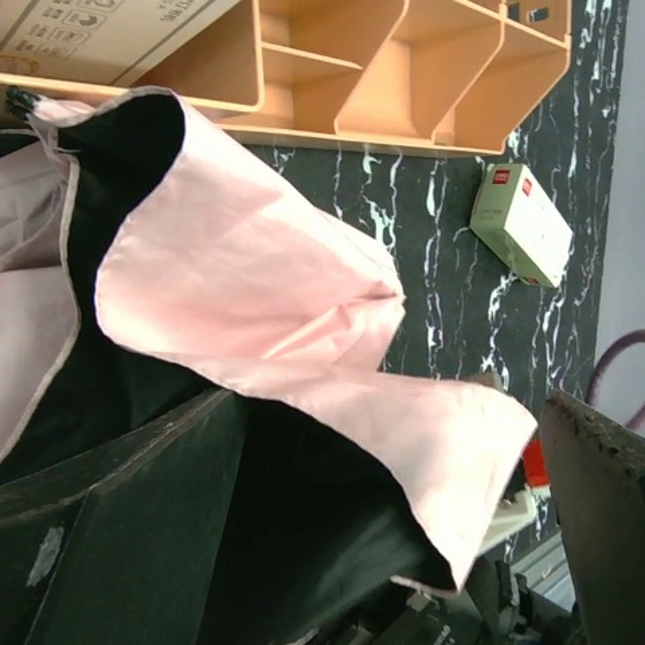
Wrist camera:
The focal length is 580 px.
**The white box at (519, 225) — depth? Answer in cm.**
Roughly 44.9 centimetres from the viewpoint.

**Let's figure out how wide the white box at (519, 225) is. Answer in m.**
Around 0.063 metres across.

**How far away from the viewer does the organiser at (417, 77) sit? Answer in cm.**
I'd estimate 34.2 centimetres.

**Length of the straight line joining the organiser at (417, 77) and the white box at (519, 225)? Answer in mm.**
~152 millimetres

